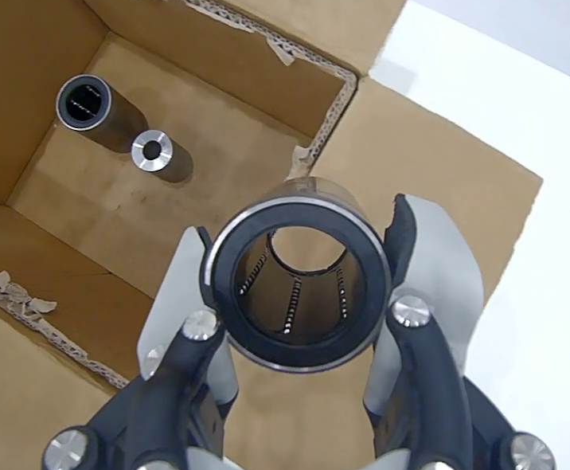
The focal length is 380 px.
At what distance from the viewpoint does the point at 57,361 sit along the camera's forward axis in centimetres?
22.6

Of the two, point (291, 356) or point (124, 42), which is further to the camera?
point (124, 42)

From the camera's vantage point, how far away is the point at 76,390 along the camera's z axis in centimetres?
22.2

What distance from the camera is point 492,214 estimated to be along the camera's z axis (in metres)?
0.201

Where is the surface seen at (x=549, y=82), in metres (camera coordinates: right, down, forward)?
(0.264, -0.154, 0.353)

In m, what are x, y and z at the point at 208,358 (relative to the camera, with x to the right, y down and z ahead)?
(-0.018, 0.028, 0.087)

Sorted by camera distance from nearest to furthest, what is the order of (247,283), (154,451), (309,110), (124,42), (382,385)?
(154,451) → (382,385) → (247,283) → (309,110) → (124,42)

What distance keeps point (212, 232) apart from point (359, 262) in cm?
30.0

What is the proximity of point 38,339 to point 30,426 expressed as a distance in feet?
0.162

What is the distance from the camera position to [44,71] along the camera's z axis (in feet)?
1.216

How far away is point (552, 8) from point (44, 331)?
134.4 cm

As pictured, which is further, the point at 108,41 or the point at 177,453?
the point at 108,41

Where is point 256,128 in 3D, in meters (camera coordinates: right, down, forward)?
(-0.031, -0.106, 0.381)

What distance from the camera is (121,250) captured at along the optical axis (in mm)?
390

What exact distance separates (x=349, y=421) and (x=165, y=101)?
0.345 meters

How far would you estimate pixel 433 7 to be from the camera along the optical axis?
1.010 meters

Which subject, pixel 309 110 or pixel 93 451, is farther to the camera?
pixel 309 110

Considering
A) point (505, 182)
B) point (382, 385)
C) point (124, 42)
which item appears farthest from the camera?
point (124, 42)

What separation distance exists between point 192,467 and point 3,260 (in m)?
0.297

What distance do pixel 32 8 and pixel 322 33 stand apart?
0.900 ft

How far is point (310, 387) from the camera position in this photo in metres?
0.209

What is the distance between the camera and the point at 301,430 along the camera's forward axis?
0.207 metres

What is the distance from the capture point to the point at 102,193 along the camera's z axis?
398 millimetres
